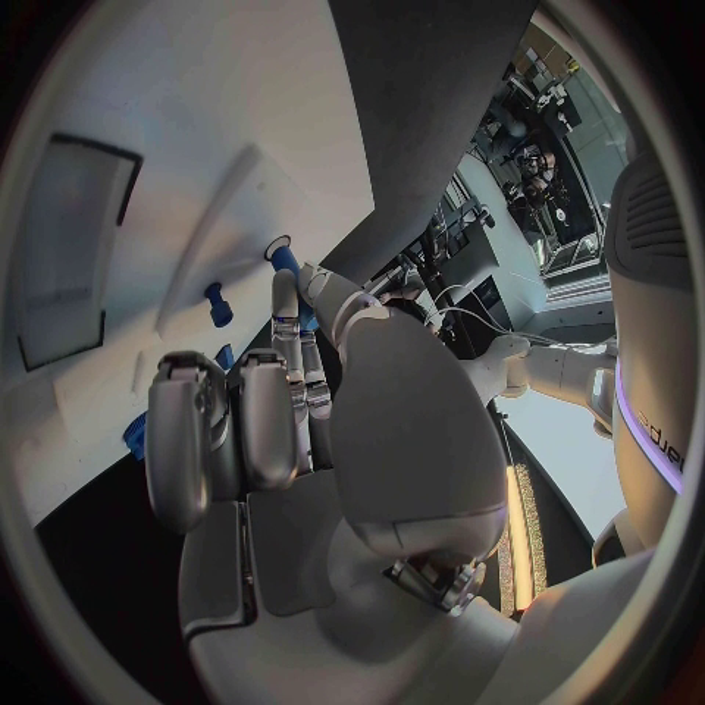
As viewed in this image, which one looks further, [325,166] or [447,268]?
[447,268]

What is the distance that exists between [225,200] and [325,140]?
0.059m

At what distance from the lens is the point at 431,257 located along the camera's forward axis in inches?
27.99

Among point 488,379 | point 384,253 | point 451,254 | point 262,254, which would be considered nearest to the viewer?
point 262,254

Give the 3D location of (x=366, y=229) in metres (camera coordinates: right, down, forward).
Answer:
(0.026, -0.134, 0.251)

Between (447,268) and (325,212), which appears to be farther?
(447,268)

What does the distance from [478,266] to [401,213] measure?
1.322 m

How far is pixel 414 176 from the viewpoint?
7.97 inches

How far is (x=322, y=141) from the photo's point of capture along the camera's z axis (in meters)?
0.084

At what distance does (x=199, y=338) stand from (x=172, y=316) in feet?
0.157

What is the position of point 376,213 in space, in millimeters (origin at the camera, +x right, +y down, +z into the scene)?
(37, -140, 225)

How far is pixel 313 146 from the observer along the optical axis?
3.25 inches

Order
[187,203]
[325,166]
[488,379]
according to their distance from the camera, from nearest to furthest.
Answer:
[187,203], [325,166], [488,379]

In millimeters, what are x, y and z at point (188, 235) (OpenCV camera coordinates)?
(-74, -43, 68)

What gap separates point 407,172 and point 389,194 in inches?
1.19

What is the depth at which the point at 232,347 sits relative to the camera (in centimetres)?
21.6

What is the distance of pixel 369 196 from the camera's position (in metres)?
0.173

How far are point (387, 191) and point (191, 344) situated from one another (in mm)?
231

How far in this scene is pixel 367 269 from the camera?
1.554ft

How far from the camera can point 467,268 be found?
1.261 m

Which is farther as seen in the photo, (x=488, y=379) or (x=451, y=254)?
(x=451, y=254)

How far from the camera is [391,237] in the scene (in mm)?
373

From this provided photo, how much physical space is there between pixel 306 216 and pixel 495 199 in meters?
3.250
